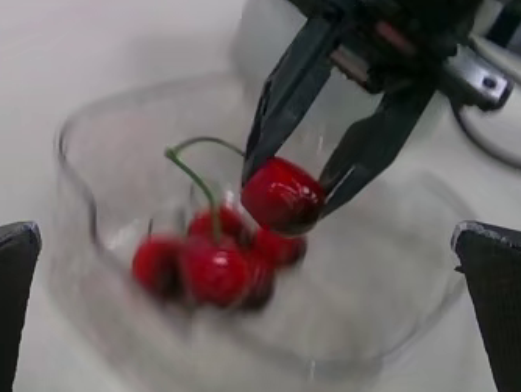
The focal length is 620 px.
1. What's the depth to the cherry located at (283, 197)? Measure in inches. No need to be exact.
approximately 8 in
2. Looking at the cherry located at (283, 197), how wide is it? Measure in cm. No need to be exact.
approximately 3 cm
